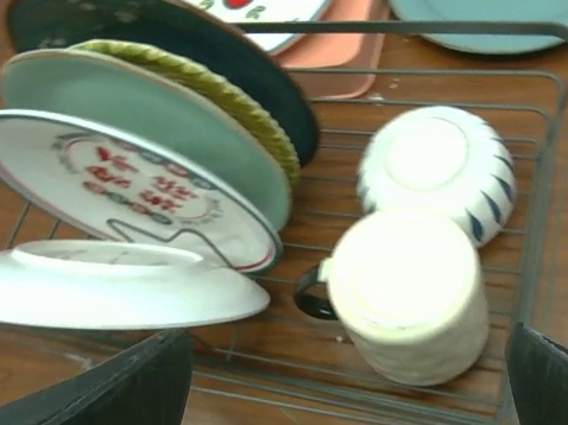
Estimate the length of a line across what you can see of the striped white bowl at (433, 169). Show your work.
Actual span: about 10.5 cm
Edges: (366, 146), (515, 192)
Span in the image = sqrt((515 - 366)^2 + (192 - 146)^2) = 156 px
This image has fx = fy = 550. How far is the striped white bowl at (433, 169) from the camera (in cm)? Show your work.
Depth = focal length * actual span / span in the image = 550 * 10.5 / 156 = 37.0 cm
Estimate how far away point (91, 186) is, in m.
0.386
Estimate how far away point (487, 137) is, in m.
0.358
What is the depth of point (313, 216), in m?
0.448
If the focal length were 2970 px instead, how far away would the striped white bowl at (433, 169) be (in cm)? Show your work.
Depth = focal length * actual span / span in the image = 2970 * 10.5 / 156 = 199.9 cm
